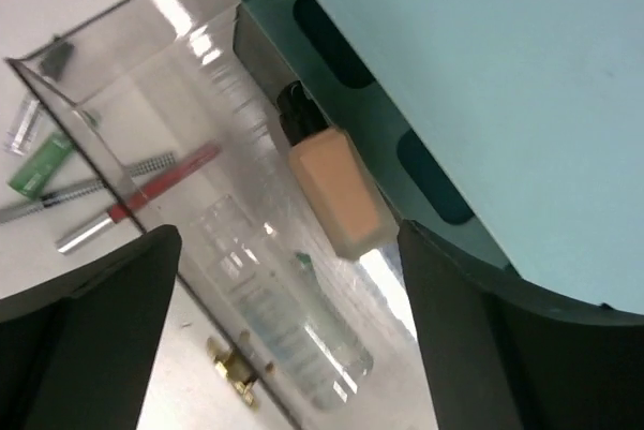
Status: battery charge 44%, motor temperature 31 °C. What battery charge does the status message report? The reported battery charge is 44%.
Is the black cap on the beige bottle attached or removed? The black cap is attached to the bottle.
Ignoring left-right and up-down, how far ahead of the fingers along the gripper's pointing direction is the beige block near x=333, y=191? I need it in millimetres. Number only. 56
Looking at the image, how far left or right of the fingertips is the red pencil near x=161, y=187? I need it in millimetres. Number only. Positive means right. -99
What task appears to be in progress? Handling items in a clear container
How far must the fingertips go to be at the grey pencil near x=65, y=193? I need it in millimetres. Number only. 222
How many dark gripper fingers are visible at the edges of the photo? Two gripper fingers are visible.
